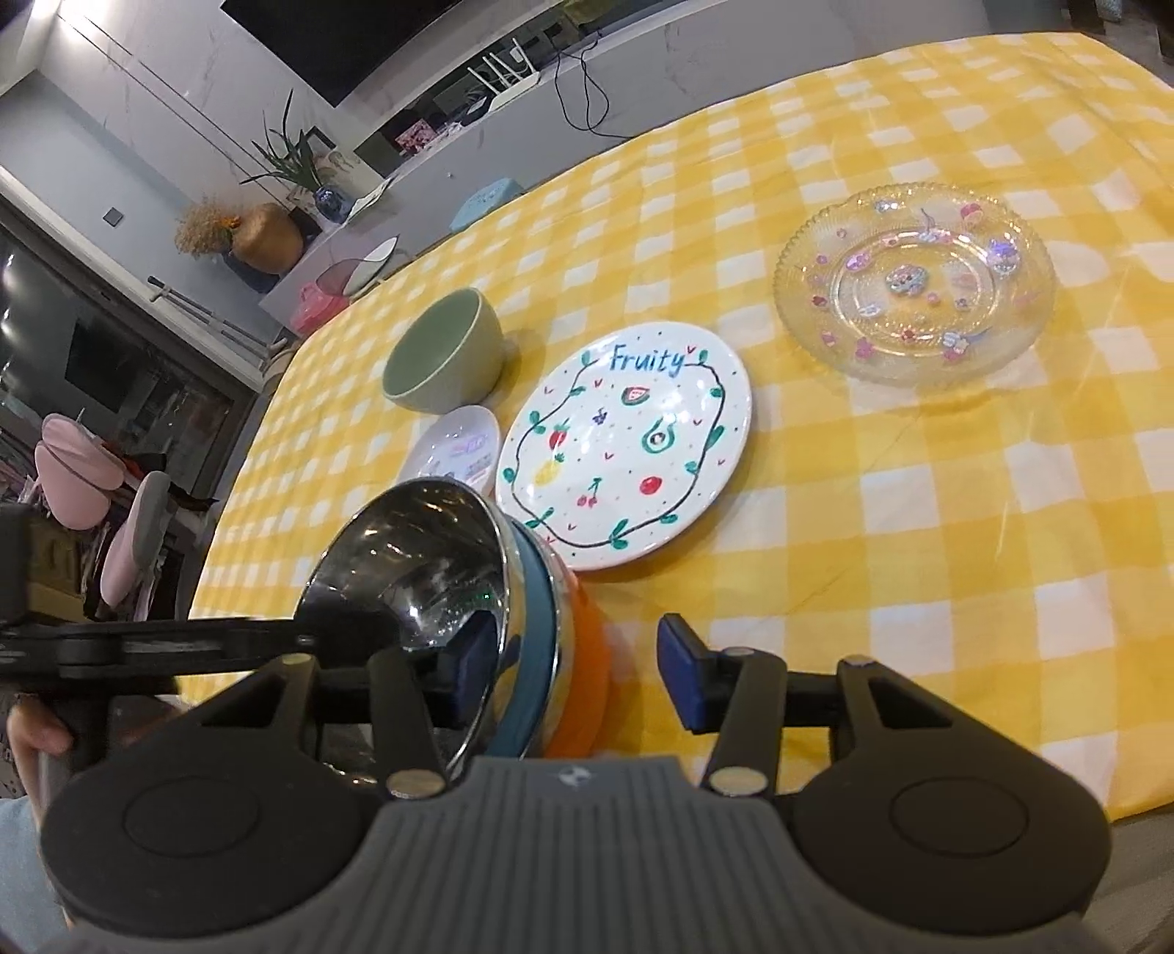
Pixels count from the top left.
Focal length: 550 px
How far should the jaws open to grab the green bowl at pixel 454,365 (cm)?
8.6 centimetres
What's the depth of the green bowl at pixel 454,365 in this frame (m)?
0.329 metres from the camera.
